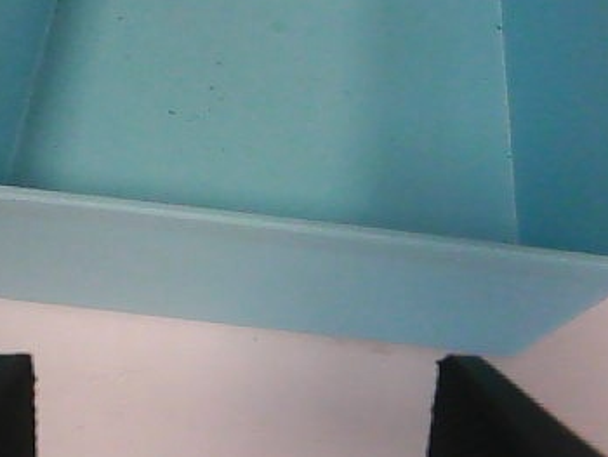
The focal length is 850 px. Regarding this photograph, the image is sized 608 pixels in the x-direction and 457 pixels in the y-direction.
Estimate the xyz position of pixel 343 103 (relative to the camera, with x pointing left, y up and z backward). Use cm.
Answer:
(-1.7, 5.6, -38.4)

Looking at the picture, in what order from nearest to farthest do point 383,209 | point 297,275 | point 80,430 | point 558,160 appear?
point 297,275, point 80,430, point 558,160, point 383,209

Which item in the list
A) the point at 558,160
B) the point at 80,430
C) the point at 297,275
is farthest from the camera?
the point at 558,160

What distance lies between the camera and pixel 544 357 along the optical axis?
34.5cm

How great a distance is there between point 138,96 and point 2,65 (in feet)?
0.20

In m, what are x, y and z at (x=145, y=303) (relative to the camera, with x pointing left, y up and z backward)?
(0.060, -0.028, -0.316)

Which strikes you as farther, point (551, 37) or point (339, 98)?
point (339, 98)

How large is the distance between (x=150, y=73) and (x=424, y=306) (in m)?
0.17

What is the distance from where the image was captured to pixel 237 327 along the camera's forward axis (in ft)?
1.09

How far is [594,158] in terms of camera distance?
30.3 centimetres

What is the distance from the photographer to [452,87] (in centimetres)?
39.5

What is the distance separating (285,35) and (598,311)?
183mm

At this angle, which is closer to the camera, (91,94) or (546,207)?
(546,207)

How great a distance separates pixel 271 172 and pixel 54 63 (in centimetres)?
11.2

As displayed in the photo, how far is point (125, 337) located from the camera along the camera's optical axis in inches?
12.81

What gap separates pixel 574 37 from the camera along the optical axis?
335 millimetres

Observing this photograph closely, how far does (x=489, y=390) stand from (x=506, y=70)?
318 millimetres

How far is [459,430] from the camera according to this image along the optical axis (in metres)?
0.11

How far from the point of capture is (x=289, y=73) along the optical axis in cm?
38.8

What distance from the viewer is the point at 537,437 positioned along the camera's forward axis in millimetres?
94

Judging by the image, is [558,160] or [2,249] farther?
[558,160]

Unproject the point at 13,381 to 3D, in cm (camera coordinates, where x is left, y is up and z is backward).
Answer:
(3.5, -1.9, -10.2)

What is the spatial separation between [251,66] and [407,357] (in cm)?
14.9
